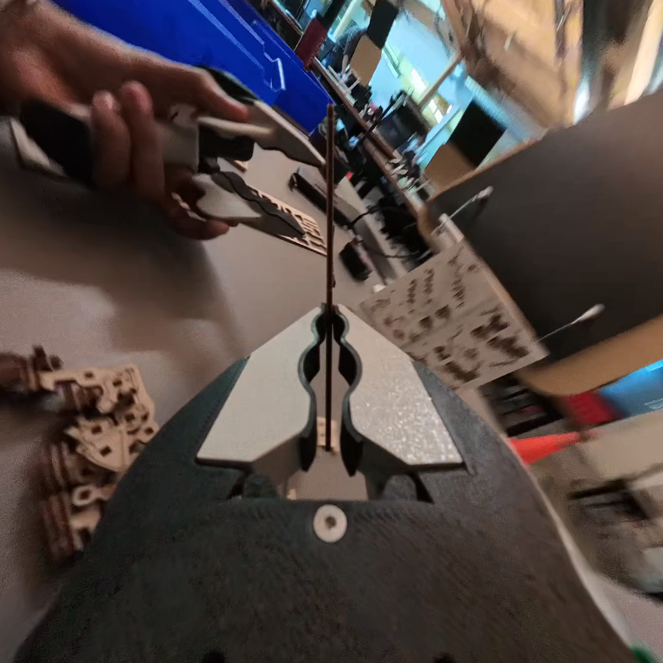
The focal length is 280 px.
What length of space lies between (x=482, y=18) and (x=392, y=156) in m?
5.020

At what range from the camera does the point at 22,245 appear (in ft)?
0.526

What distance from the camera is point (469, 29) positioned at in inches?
192.94

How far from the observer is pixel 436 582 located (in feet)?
0.142

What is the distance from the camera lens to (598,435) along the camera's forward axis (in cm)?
446.6

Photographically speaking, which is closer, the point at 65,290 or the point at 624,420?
the point at 65,290

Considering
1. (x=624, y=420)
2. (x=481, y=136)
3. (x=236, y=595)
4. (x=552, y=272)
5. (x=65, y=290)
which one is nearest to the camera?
(x=236, y=595)

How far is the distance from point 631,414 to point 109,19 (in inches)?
259.49

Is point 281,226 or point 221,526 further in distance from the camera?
point 281,226

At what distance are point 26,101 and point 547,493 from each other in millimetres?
4077

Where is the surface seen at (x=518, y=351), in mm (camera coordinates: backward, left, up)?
(-334, -225, -24)

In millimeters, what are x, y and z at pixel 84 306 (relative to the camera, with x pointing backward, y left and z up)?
(-165, 146, 15)

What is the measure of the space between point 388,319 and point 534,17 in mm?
6841

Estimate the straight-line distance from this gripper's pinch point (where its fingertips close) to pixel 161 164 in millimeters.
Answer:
155

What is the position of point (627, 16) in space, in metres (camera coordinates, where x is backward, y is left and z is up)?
(-2.453, -2.615, 2.782)

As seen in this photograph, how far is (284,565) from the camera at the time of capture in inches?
1.77

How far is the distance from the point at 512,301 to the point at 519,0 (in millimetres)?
6950

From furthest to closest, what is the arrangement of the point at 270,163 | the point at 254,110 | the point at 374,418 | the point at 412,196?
1. the point at 412,196
2. the point at 270,163
3. the point at 254,110
4. the point at 374,418

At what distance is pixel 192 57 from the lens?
1.192 ft

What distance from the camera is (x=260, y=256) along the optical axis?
318 mm

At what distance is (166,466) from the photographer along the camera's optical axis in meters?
0.063

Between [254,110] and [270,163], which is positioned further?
[270,163]

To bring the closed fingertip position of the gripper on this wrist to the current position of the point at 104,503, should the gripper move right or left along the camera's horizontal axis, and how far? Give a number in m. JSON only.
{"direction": "left", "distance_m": 0.094}

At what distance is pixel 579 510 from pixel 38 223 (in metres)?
4.777

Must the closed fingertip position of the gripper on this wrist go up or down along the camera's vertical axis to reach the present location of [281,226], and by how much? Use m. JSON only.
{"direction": "up", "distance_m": 0.069}

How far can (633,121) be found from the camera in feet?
1.303

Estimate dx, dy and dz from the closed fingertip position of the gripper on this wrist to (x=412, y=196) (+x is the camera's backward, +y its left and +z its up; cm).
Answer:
(-178.3, -56.6, 92.6)
